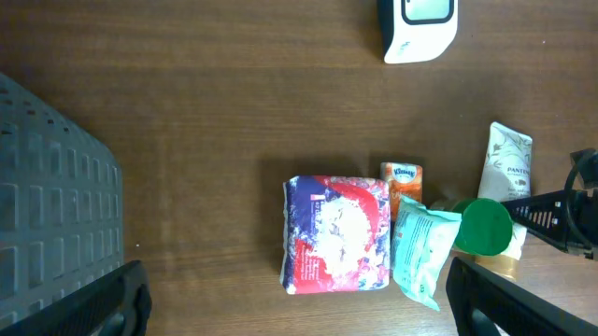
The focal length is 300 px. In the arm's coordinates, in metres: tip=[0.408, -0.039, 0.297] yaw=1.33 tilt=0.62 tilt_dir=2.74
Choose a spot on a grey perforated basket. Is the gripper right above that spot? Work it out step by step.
Grey perforated basket: at (61, 180)
Where the gripper would land: (272, 230)
Error right in the picture ~ -0.174 m
Error up in the picture ~ 0.044 m
Picture right, in the arm's axes = (cos(yaw), sin(yaw)) = (cos(1.33), sin(1.33)) = (0.238, 0.971)
Picture up, in the arm's axes = (-sin(yaw), cos(yaw)) = (-0.971, 0.238)
Move = error right * picture right + error up * picture up = -0.174 * (0.238, 0.971) + 0.044 * (-0.971, 0.238) = (-0.084, -0.158) m
New position = tip + move = (0.408, -0.039) + (-0.084, -0.158) = (0.324, -0.197) m
Length of the move = sqrt((-0.084)**2 + (-0.158)**2) = 0.179 m
Lined up (within 0.02 m)? 0.179 >= 0.02, so no
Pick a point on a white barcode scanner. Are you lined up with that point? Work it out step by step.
White barcode scanner: at (418, 21)
Where the gripper would land: (272, 230)
Error right in the picture ~ 0.179 m
Error up in the picture ~ 0.266 m
Picture right, in the arm's axes = (cos(yaw), sin(yaw)) = (cos(1.33), sin(1.33)) = (0.238, 0.971)
Picture up, in the arm's axes = (-sin(yaw), cos(yaw)) = (-0.971, 0.238)
Move = error right * picture right + error up * picture up = 0.179 * (0.238, 0.971) + 0.266 * (-0.971, 0.238) = (-0.216, 0.237) m
New position = tip + move = (0.408, -0.039) + (-0.216, 0.237) = (0.192, 0.198) m
Length of the move = sqrt((-0.216)**2 + 0.237**2) = 0.321 m
Lined up (within 0.02 m)? 0.321 >= 0.02, so no
